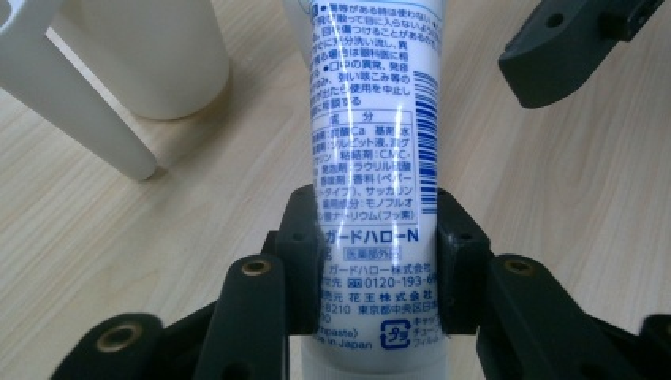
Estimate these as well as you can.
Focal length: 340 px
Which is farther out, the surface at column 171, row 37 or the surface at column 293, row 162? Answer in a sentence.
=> That would be the surface at column 293, row 162.
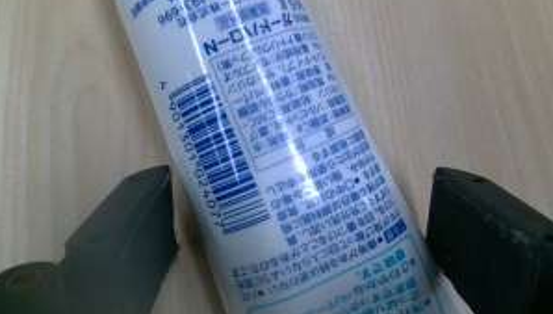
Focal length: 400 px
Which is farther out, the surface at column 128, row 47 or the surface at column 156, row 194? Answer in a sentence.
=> That would be the surface at column 128, row 47.
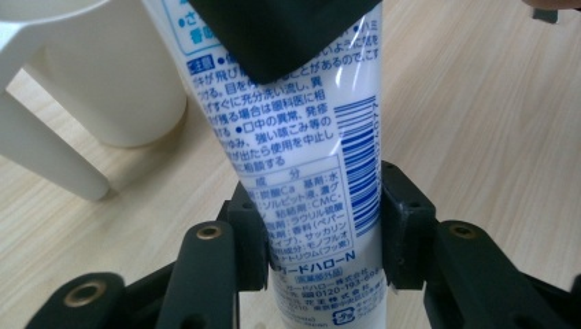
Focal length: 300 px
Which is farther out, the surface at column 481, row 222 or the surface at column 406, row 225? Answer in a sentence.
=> That would be the surface at column 481, row 222.
